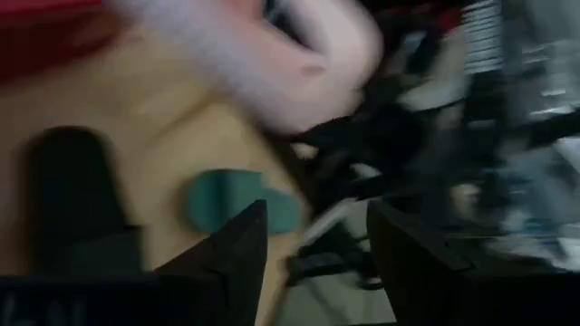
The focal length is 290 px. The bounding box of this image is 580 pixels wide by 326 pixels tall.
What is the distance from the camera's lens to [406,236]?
0.076 m

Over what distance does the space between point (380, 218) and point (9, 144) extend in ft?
1.206

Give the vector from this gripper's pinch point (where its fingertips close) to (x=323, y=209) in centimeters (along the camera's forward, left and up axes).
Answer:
(59.9, -6.7, -8.6)

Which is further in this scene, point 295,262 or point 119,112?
point 295,262

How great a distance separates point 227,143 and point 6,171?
1.049ft

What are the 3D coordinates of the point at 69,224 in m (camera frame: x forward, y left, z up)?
(0.287, 0.220, -0.057)

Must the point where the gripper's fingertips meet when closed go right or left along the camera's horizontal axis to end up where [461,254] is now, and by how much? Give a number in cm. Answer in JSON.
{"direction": "right", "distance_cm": 2.8}

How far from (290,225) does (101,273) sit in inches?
14.27

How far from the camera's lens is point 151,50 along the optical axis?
47.9 cm

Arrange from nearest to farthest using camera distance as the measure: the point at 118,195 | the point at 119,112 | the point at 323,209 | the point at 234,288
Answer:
1. the point at 234,288
2. the point at 118,195
3. the point at 119,112
4. the point at 323,209

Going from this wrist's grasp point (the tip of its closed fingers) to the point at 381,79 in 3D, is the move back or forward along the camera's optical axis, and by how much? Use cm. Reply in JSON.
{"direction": "forward", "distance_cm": 17.3}

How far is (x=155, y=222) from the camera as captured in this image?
38.7cm

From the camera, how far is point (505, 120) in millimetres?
299

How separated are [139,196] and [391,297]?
1.222 feet

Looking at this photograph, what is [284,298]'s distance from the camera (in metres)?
0.533

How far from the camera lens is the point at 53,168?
29.4 cm

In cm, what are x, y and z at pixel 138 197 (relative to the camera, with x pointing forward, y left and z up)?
(37.9, 20.0, -4.1)

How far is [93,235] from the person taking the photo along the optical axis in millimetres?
291

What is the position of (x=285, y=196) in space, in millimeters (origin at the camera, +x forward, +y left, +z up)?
(607, 14, -64)

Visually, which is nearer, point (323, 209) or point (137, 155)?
point (137, 155)

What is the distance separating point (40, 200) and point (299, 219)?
1.527 ft

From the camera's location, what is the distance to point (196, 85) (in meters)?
0.539

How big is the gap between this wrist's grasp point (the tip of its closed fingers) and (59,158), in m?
0.317

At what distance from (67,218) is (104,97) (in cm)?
17.7

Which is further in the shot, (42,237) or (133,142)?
(133,142)

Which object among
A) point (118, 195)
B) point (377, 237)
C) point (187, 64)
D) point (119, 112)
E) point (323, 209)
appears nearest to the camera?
point (377, 237)

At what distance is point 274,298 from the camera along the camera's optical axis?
1.694ft
